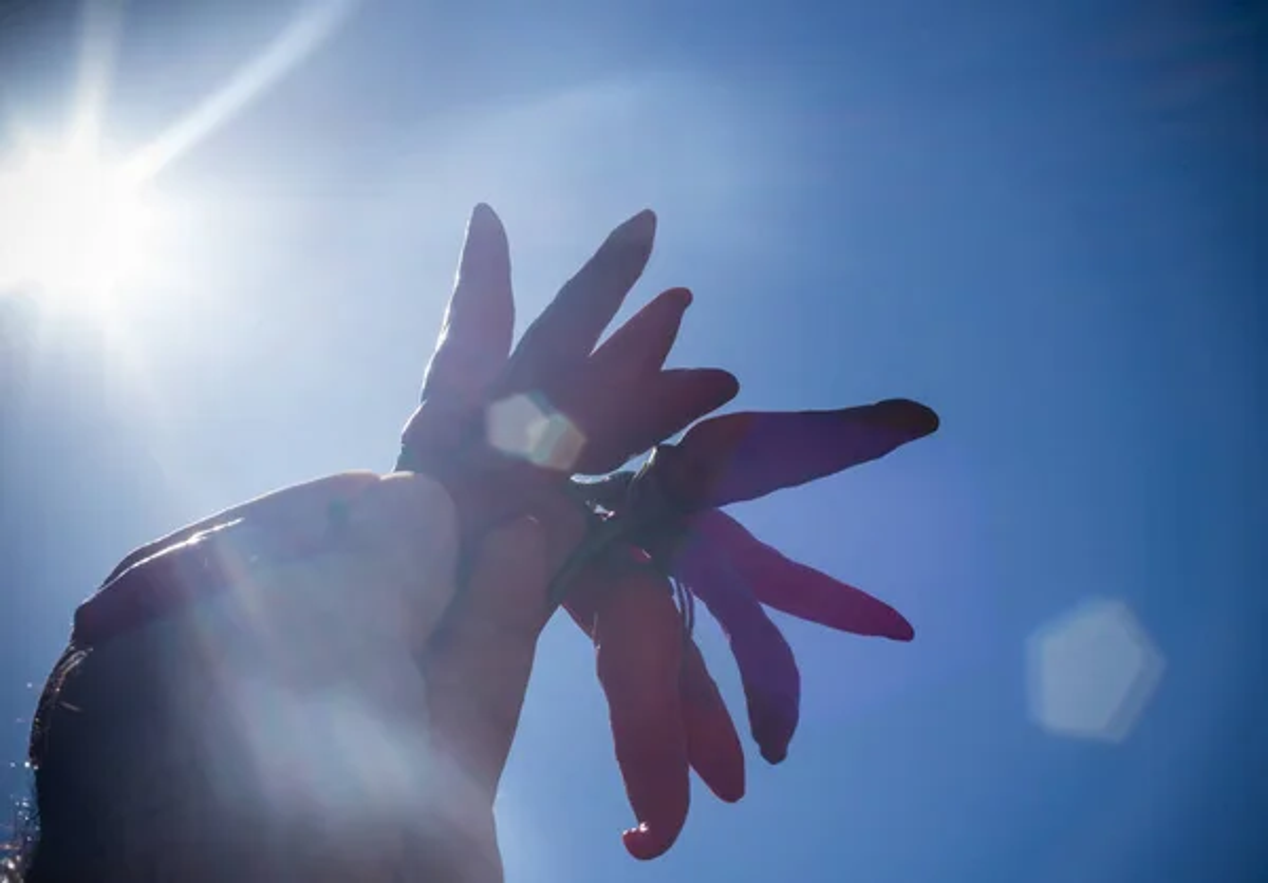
Before the grasp: does the red chili pepper seen at (x=643, y=698) fit within a 26mm grip aperture? Write 1 for yes and 0 for no. 1
How far does the camera sit from the red chili pepper seen at (x=643, y=698)? (Unit: millimetres) 187
real length of the red chili pepper seen at (x=643, y=698)? (Unit: millimetres) 63
